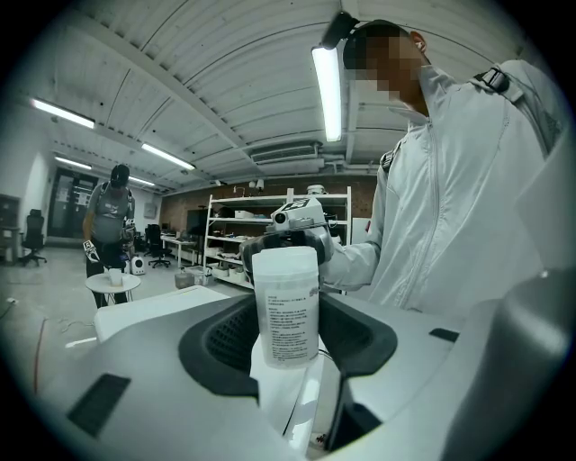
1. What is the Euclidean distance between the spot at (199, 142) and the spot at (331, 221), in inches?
Looks like 126.3 inches.
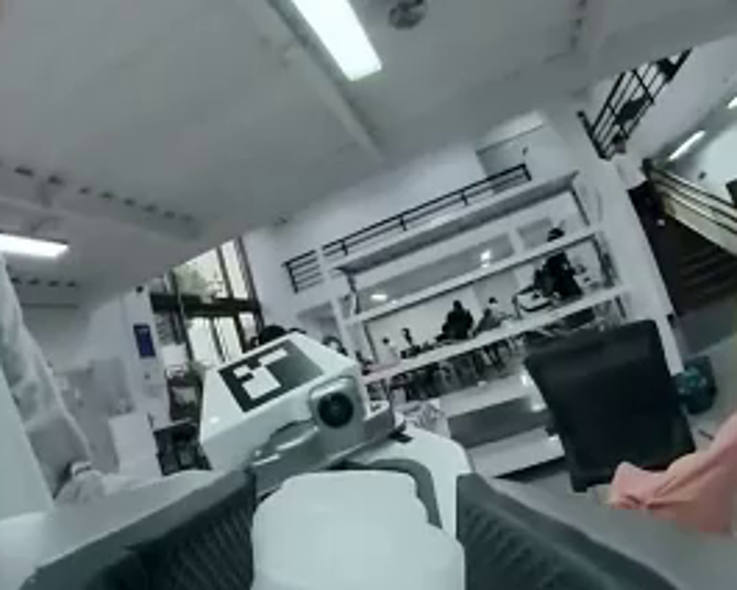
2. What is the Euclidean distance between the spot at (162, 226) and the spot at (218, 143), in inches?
Looks like 52.0 inches.
